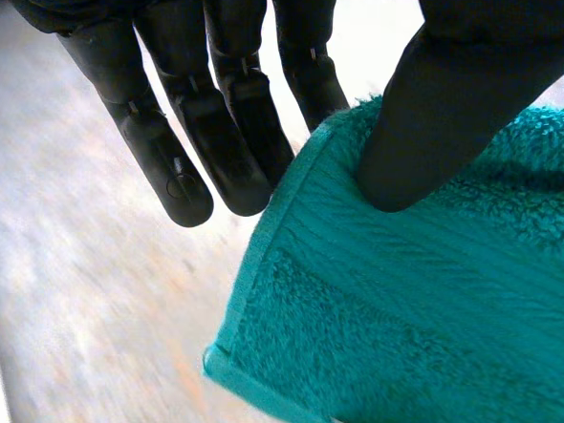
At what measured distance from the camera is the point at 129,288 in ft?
1.881

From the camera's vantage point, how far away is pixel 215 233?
1.975ft

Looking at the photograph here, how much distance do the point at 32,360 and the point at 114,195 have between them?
284 millimetres

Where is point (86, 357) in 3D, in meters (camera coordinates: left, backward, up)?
(0.276, -0.528, -0.207)

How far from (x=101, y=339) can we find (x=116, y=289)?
0.075 metres

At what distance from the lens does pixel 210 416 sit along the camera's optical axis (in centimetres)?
46.7

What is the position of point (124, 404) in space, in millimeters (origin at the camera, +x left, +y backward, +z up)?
(207, -488, -254)

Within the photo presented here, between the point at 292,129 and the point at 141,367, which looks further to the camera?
the point at 292,129

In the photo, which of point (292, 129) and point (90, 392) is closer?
point (90, 392)

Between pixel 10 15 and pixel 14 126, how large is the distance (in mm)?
447

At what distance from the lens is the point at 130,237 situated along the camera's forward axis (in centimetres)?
62.1

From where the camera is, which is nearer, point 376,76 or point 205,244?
point 205,244

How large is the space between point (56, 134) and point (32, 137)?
5.5 cm

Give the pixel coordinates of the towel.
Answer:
(443,312)

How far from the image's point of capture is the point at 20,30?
98.3 centimetres

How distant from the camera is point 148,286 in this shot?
571mm

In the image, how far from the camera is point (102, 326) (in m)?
0.548

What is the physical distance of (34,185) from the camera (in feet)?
2.321
